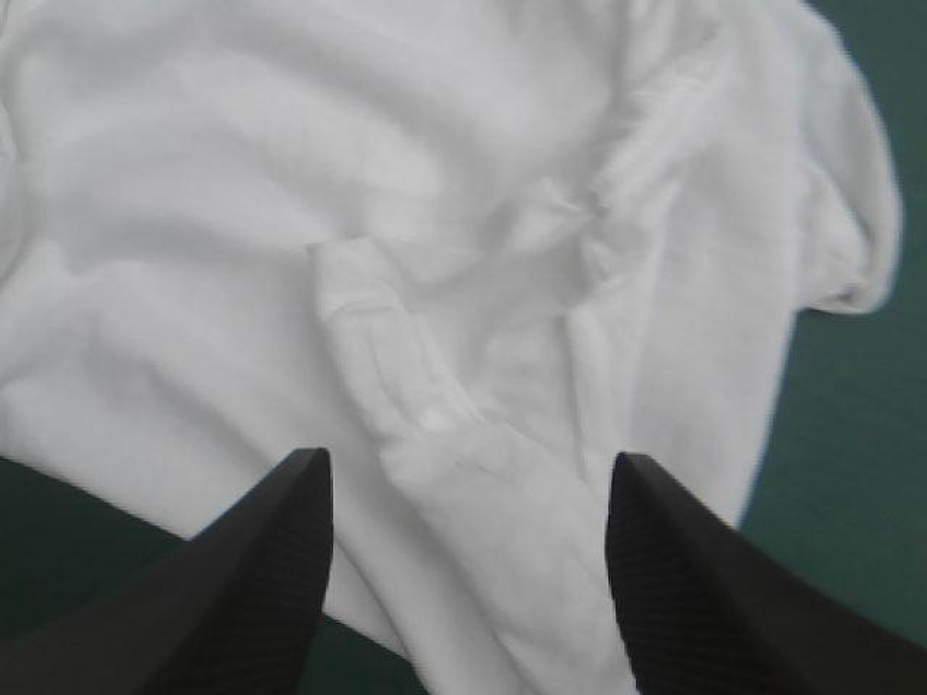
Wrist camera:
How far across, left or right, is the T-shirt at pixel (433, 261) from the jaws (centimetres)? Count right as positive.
-1.2
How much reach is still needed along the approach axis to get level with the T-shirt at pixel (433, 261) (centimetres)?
14.3
